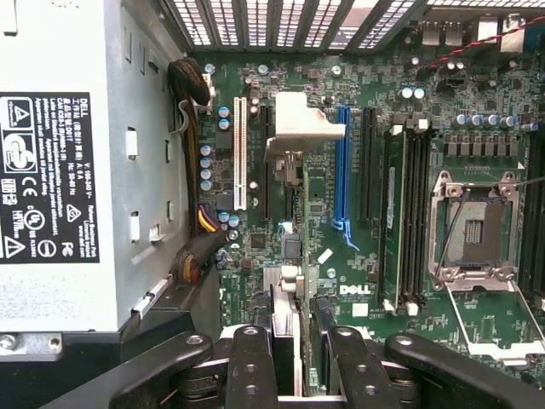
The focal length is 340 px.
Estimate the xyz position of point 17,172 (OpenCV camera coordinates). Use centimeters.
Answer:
(-9.5, -1.4, 12.4)

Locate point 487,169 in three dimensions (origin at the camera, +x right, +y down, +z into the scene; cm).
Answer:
(18.0, -3.2, 27.7)

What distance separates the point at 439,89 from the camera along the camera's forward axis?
0.875 ft

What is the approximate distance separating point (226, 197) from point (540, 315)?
0.293m

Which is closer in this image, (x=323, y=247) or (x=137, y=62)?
(x=137, y=62)

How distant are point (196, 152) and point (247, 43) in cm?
8.8

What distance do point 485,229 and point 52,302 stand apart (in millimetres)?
307

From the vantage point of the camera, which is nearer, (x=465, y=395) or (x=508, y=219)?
(x=465, y=395)

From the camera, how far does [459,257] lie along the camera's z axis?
0.923 ft

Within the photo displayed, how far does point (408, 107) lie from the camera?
0.888 feet

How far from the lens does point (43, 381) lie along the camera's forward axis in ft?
0.430

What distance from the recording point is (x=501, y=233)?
28.3 centimetres

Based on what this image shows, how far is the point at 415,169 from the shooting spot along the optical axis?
0.271 metres

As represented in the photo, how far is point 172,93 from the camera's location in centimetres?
22.2

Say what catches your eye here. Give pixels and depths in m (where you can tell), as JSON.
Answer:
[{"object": "motherboard", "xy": [477, 136], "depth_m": 0.274}, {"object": "gpu", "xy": [301, 213]}]

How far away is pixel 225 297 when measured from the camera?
11.04 inches

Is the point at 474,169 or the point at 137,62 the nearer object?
the point at 137,62

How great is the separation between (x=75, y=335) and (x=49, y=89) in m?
0.094
